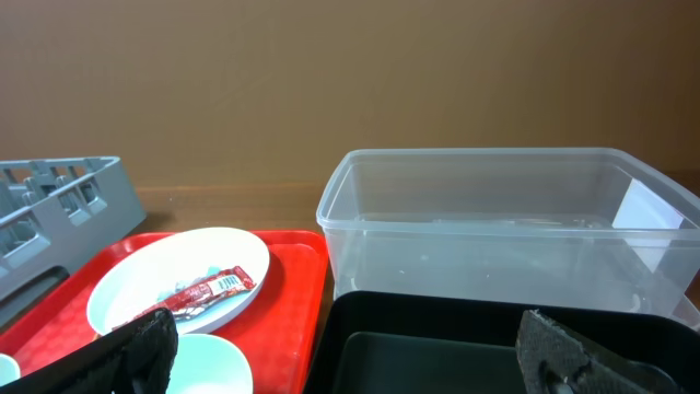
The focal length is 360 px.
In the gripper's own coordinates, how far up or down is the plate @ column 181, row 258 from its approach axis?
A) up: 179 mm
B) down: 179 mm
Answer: B
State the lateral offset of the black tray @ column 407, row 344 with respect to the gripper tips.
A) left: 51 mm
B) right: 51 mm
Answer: B
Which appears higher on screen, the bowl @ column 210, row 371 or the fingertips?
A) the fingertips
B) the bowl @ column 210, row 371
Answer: A
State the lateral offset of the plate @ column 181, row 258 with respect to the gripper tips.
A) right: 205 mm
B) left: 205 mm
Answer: B
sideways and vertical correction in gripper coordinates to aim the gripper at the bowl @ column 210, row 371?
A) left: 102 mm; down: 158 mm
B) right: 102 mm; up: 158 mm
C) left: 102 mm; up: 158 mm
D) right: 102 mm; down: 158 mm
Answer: A
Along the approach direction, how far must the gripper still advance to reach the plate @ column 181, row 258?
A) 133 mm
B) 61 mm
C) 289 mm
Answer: C
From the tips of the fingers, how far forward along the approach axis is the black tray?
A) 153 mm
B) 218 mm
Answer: A
